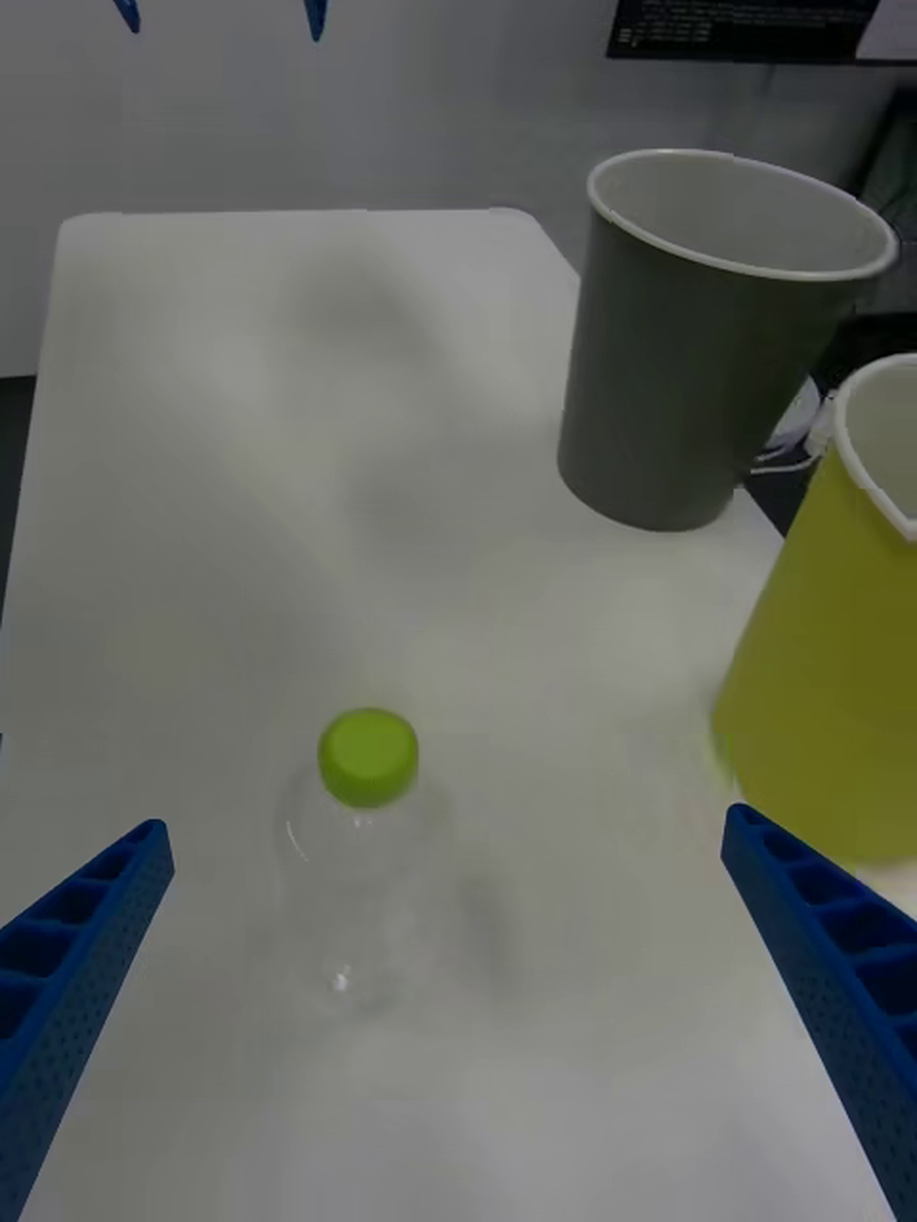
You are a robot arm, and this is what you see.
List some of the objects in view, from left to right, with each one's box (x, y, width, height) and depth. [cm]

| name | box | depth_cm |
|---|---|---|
| clear plastic bottle | [277, 708, 164, 300] | 24.1 |
| gray bucket | [558, 151, 340, 380] | 44.7 |
| black monitor | [608, 0, 309, 63] | 142.8 |
| yellow bucket | [713, 353, 204, 508] | 38.3 |

